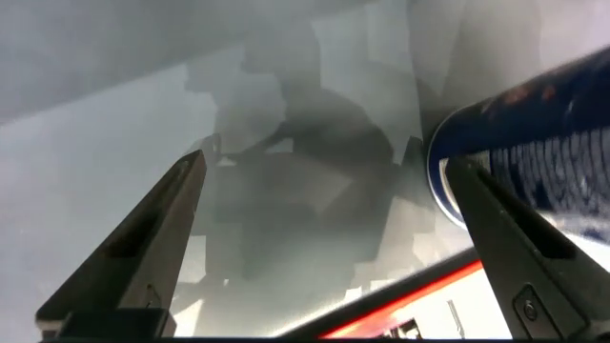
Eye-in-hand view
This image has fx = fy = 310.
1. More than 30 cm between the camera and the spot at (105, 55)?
no
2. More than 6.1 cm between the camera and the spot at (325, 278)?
yes
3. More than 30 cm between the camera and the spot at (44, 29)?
no
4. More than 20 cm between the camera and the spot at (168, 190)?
no
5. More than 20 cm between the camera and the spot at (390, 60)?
no
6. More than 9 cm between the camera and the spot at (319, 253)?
yes
